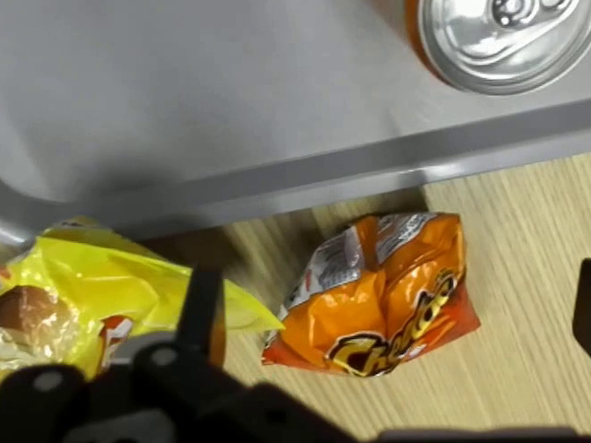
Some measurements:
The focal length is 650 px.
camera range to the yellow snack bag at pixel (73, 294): 26.8 cm
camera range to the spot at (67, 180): 31.1 cm
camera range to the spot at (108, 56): 28.4 cm
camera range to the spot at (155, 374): 10.7 cm
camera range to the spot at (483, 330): 37.8 cm
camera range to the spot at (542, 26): 18.7 cm
